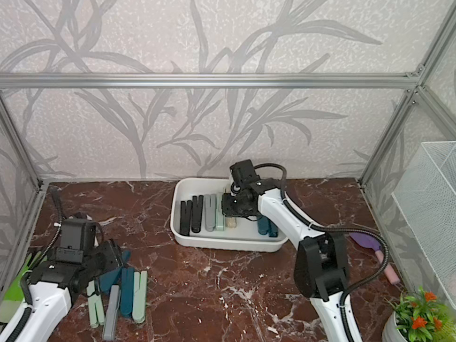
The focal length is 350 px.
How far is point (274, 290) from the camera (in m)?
0.966
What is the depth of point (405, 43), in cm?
90.4
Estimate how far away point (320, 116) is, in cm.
107.8
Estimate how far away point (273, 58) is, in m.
0.939
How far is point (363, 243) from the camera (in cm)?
104.5
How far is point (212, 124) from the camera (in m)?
1.105
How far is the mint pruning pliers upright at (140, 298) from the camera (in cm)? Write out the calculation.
Actual span ≈ 13.8 cm
Edges: (140, 272), (140, 323)
Span in pixels = 323 - 272 = 51 px
Distance = focal length * actual span / span in pixels = 350 * 13.8 / 51 = 94.7 cm
